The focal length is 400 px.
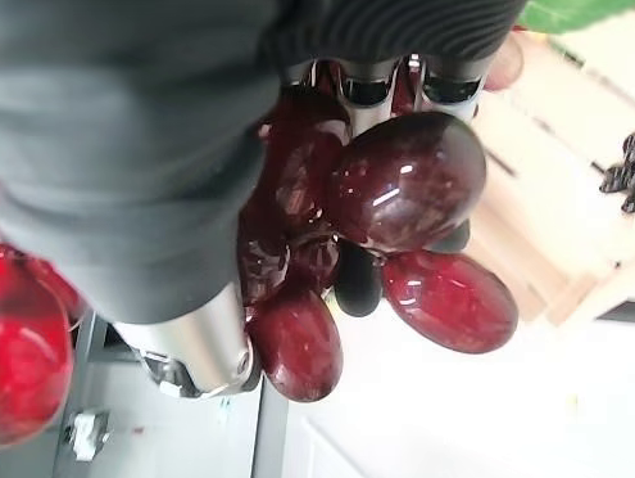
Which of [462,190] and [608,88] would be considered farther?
[608,88]

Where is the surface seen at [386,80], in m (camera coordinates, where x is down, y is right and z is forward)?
(-0.044, 0.019, 0.120)

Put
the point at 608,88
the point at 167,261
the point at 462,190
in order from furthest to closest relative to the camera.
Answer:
1. the point at 608,88
2. the point at 462,190
3. the point at 167,261

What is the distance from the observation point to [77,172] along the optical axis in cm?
4.8

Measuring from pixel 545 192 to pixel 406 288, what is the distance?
1.349 ft

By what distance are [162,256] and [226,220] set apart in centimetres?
1.1

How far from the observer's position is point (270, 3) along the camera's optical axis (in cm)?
5.1

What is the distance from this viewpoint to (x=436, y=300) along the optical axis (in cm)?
10.7

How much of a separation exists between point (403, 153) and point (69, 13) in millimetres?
65

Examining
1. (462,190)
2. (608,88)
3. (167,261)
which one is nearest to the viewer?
(167,261)

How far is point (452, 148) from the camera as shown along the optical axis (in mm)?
90

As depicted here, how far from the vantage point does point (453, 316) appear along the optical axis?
10.7 centimetres

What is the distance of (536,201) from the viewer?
1.526 feet

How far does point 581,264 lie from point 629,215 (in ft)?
0.24

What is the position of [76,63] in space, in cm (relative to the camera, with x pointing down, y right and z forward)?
(-1.7, -2.4, 4.1)

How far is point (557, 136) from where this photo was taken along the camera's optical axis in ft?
1.38

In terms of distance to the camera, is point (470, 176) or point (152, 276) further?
point (470, 176)

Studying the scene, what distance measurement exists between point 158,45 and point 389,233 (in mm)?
61

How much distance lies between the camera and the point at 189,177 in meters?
0.06

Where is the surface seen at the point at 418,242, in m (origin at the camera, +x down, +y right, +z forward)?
(0.001, 0.023, 0.095)

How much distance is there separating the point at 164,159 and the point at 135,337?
0.128 ft

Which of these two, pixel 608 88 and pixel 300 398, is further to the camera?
pixel 608 88

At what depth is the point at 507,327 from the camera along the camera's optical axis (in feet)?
0.36
